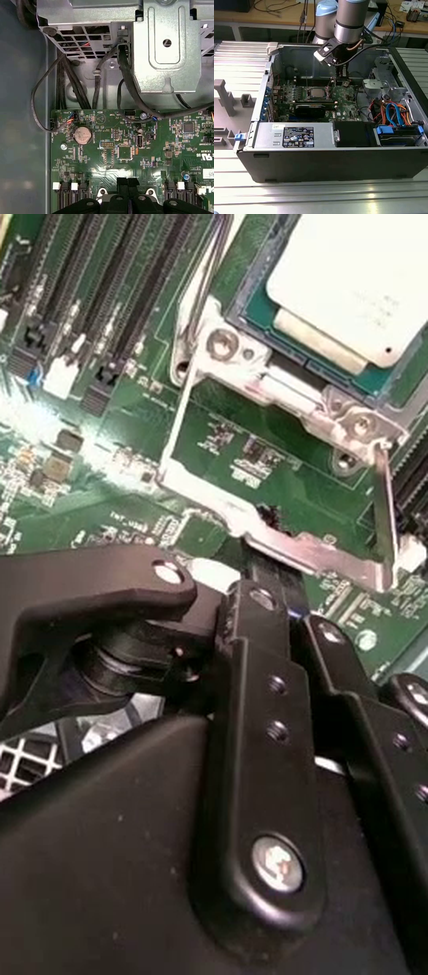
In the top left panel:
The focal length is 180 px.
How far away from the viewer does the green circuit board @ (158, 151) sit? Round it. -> About 20 centimeters
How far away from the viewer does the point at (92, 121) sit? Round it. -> About 21 centimeters
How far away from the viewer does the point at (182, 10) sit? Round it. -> About 12 centimeters
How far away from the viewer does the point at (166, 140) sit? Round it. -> About 20 centimeters
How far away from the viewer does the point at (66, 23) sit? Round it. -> About 13 centimeters
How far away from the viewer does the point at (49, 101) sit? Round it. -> About 21 centimeters
